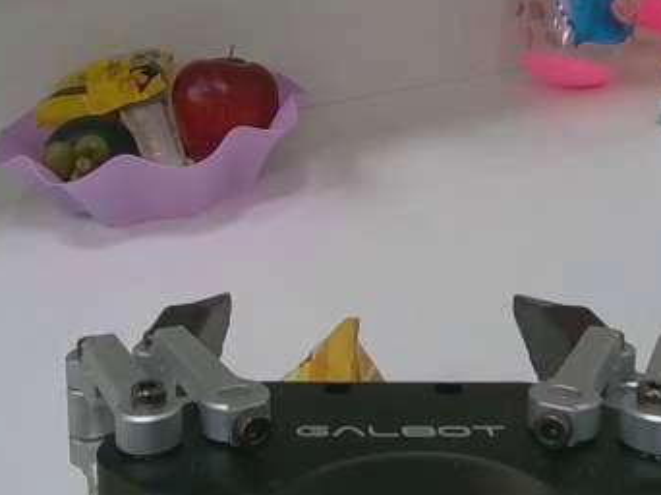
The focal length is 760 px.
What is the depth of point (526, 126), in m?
0.592
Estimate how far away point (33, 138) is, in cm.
54.3
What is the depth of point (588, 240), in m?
0.423
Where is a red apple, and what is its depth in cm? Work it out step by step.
Position in the image: (223, 93)
Edges: (176, 121), (271, 73)
Apparent size = √((271 - 176)² + (121 - 73)²) = 106 px
True size ≈ 7.5 cm
Distance = focal length · true size / apparent size = 760 · 7.5 / 106 = 53.8 cm
